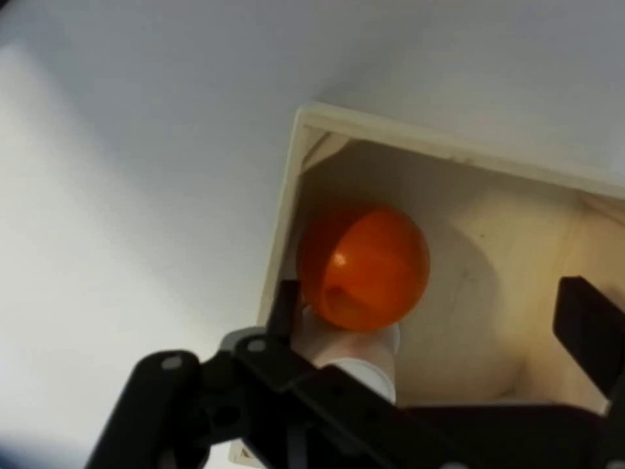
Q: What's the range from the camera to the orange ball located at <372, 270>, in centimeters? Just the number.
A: 16.3
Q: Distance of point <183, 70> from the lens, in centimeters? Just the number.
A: 19.1
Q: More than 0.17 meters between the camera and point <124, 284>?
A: Yes
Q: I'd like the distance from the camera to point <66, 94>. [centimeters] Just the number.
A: 19.6
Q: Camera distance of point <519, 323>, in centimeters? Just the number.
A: 21.5
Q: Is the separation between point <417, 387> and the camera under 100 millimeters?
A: No
